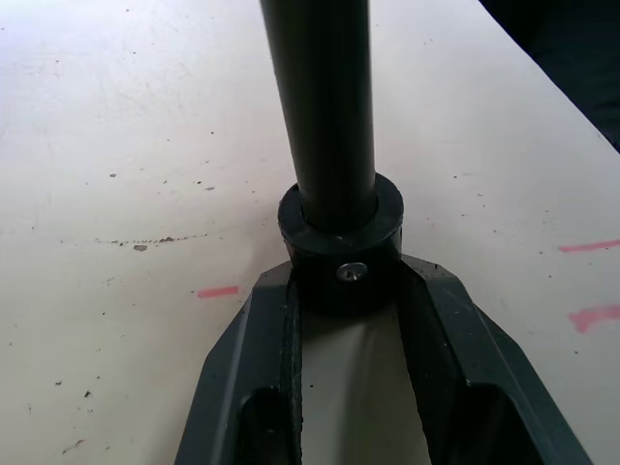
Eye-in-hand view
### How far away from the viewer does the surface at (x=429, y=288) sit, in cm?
7.5 cm.

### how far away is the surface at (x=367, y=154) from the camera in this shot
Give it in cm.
7.1 cm.

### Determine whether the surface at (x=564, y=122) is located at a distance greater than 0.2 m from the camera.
No.

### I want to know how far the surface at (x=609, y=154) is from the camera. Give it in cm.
12.9 cm.

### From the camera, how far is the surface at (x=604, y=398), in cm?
8.5 cm.

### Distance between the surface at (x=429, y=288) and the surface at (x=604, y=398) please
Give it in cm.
5.2 cm.

